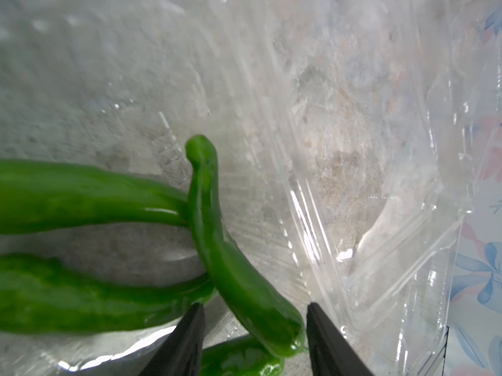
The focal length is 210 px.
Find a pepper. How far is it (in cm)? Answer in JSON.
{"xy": [220, 247], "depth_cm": 8.7}
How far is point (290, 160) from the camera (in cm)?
14.9
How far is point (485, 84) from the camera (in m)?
0.458
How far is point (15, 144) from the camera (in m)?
0.074
